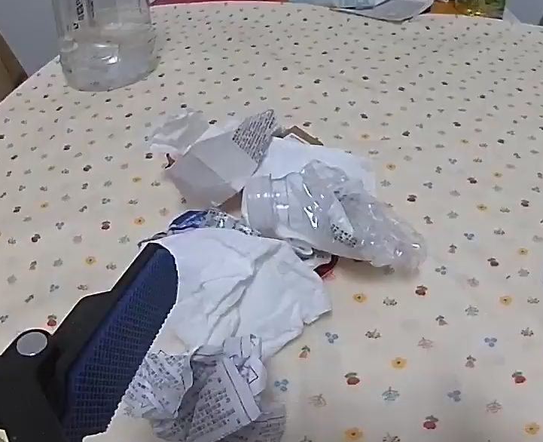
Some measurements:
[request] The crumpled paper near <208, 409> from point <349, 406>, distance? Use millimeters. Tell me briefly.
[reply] approx 79 mm
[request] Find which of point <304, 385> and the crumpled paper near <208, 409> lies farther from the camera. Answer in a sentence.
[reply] That's point <304, 385>.
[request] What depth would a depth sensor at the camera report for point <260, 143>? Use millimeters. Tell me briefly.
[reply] 316 mm.
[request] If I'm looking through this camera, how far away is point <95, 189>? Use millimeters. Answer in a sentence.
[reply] That's 356 mm.
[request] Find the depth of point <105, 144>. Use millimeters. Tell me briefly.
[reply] About 404 mm.
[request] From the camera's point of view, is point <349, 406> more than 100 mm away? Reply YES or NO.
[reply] YES
